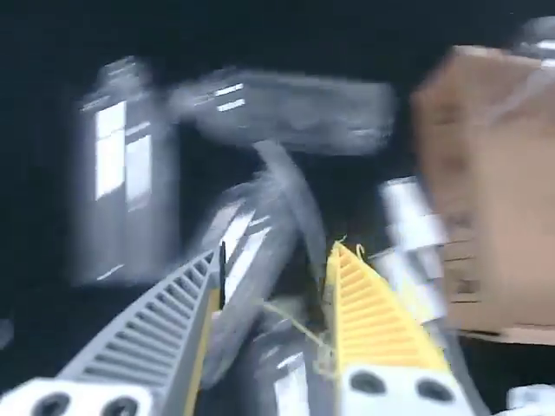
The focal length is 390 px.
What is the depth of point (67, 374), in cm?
7.5
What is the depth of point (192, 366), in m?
0.093
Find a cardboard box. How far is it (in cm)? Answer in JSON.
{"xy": [494, 288], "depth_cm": 19.1}
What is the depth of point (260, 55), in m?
0.251
